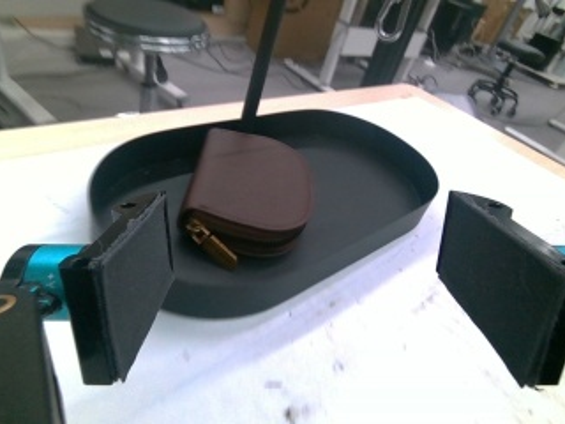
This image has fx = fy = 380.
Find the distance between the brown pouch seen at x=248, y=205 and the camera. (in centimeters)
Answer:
Somewhere near 24.7 centimeters.
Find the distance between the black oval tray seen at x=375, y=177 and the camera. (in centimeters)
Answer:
Somewhere near 37.2 centimeters.
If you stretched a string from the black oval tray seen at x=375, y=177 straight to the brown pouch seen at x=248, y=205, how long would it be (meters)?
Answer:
roughly 0.173 meters
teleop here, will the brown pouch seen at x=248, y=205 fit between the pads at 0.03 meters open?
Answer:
No.
